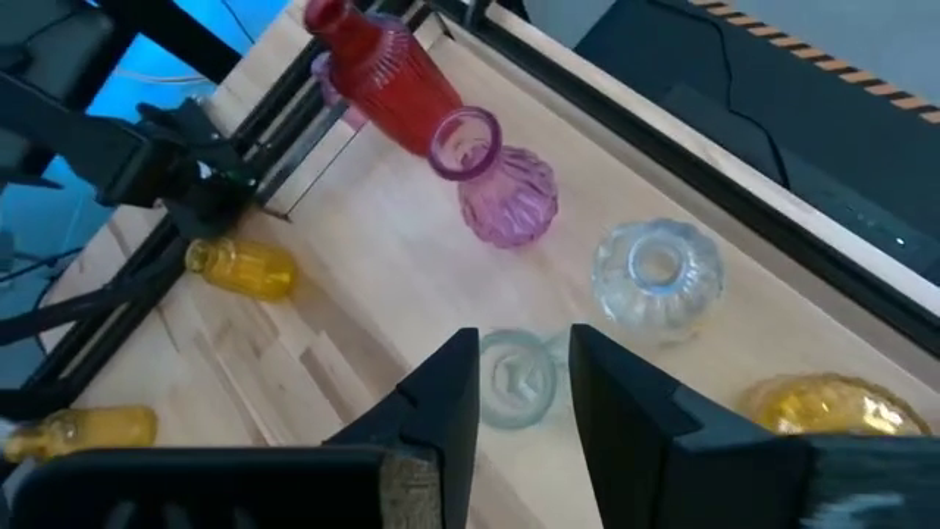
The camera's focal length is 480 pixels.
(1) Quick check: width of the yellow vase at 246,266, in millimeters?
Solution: 55 mm
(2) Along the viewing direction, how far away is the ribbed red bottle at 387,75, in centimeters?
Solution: 27.8 cm
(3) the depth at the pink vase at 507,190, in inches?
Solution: 10.3 in
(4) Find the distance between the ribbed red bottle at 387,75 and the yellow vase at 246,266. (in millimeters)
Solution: 317 mm
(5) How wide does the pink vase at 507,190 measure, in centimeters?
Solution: 4.7 cm
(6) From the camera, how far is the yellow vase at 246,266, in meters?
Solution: 0.503 m
